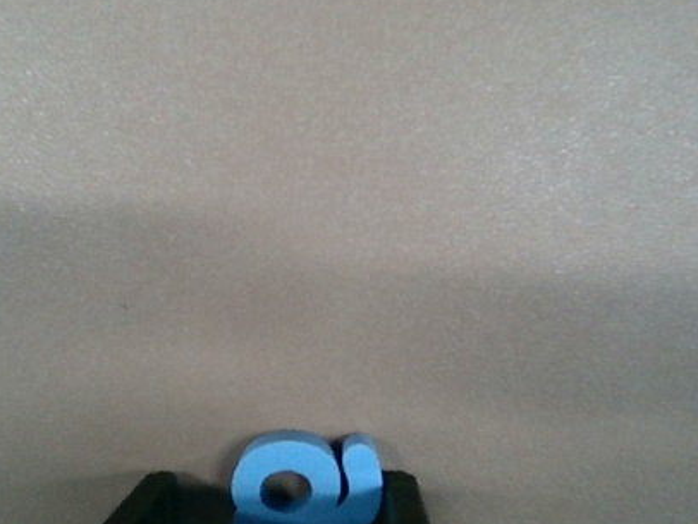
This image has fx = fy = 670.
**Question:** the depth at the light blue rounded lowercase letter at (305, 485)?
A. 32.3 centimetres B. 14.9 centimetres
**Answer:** B

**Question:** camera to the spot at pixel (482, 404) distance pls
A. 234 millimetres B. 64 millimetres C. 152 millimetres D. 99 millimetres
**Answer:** C

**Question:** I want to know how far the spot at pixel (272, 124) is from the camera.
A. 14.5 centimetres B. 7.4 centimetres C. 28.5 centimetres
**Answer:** A

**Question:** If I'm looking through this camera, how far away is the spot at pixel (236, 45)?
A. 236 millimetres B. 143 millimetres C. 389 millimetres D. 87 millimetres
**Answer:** B

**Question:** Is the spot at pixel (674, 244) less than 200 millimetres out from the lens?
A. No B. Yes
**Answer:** B

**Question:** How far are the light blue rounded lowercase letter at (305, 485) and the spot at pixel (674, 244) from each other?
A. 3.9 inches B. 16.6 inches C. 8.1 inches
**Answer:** A

